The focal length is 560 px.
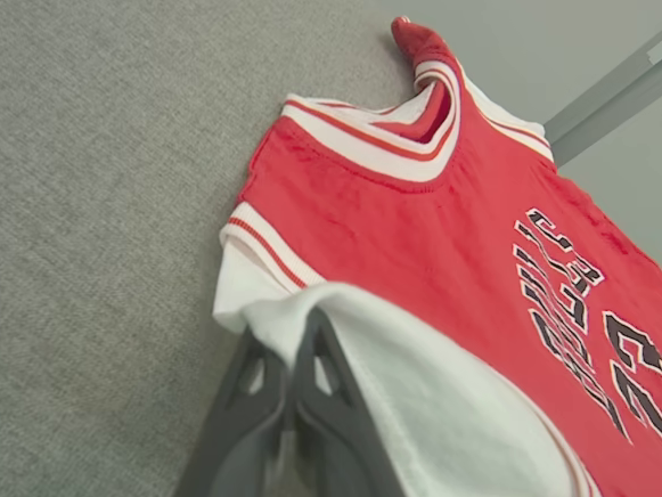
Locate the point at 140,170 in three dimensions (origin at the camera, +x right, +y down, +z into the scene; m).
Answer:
(-0.060, -0.025, 0.173)

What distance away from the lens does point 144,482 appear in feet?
0.436

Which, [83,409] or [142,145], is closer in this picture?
[83,409]

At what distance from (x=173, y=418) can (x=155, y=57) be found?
134mm

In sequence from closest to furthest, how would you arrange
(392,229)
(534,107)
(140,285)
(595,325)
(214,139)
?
(140,285) → (214,139) → (392,229) → (595,325) → (534,107)

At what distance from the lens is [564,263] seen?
32.4 centimetres

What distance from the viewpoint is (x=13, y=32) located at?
168 millimetres

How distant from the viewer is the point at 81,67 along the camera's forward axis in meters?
0.179

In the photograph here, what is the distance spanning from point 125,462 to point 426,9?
27.38 inches

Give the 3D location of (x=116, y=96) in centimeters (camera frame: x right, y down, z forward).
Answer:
(-7.1, -5.1, 18.2)

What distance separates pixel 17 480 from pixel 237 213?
10.2 cm

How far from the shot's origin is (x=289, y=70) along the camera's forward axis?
10.33 inches

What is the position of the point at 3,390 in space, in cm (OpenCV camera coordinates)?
(-7.7, 3.3, 12.2)

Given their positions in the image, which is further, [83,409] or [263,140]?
[263,140]

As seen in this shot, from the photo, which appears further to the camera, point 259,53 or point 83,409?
point 259,53

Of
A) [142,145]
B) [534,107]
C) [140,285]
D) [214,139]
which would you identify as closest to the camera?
[140,285]

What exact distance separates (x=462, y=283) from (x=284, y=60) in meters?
0.130

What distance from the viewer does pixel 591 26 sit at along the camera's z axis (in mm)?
699

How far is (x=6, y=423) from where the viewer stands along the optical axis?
0.119 m

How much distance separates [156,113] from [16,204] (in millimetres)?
64

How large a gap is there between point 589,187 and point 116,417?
2.617 feet

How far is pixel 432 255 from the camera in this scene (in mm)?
237

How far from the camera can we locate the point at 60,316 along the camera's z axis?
0.448ft
